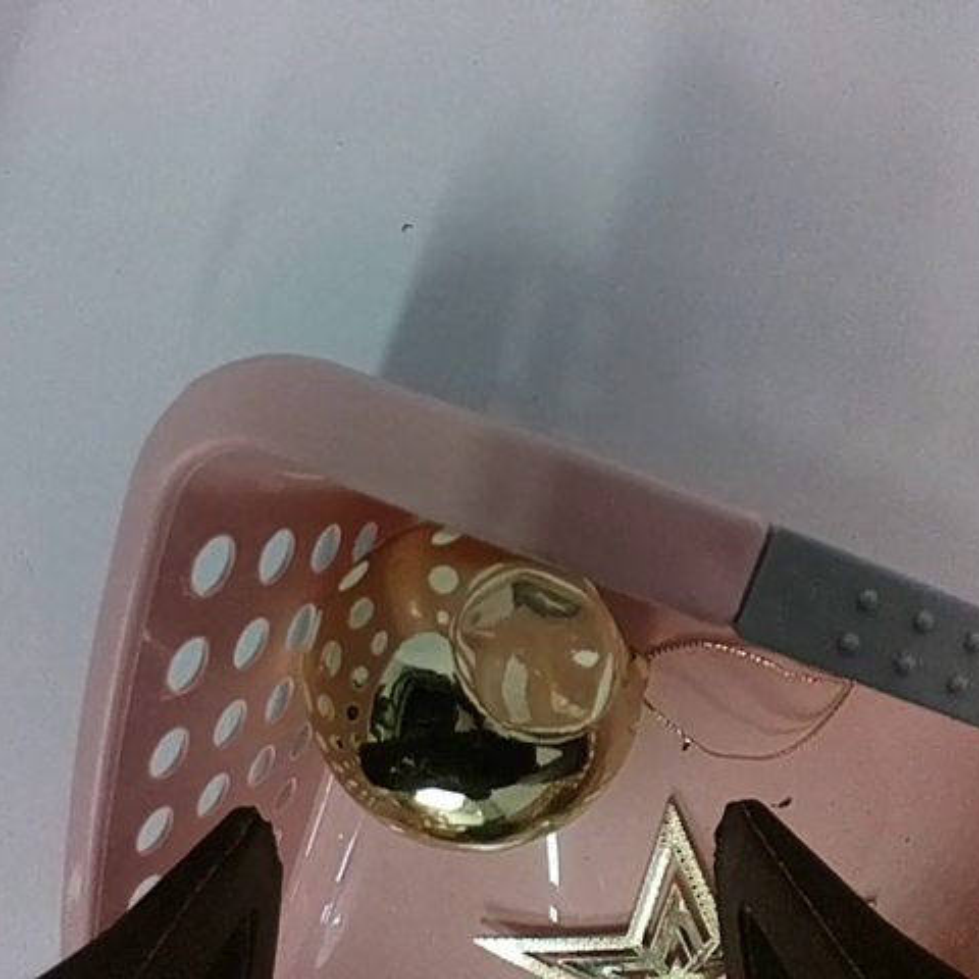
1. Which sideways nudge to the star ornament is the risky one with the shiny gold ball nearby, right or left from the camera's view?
left
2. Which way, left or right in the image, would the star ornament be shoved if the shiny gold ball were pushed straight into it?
right
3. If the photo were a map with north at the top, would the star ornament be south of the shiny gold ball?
yes
